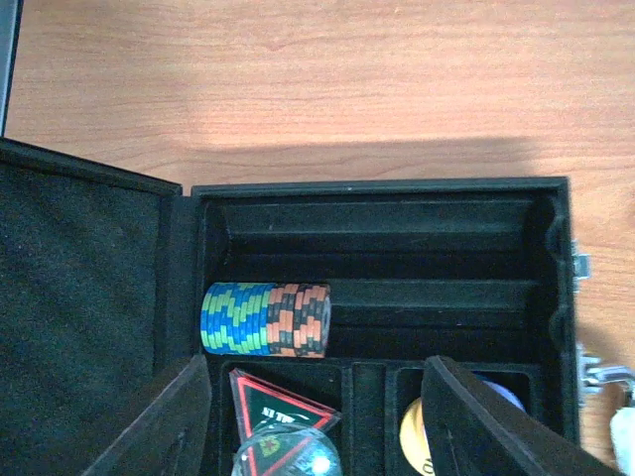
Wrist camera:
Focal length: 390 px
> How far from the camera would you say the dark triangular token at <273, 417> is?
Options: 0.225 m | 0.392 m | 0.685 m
0.225 m
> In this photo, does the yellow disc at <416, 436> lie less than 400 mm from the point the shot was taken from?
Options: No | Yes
Yes
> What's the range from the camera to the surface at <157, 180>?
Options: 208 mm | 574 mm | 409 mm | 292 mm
208 mm
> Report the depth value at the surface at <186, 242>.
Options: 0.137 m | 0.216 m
0.216 m
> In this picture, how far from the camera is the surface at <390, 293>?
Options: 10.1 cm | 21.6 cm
21.6 cm
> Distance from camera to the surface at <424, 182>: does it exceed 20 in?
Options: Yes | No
No
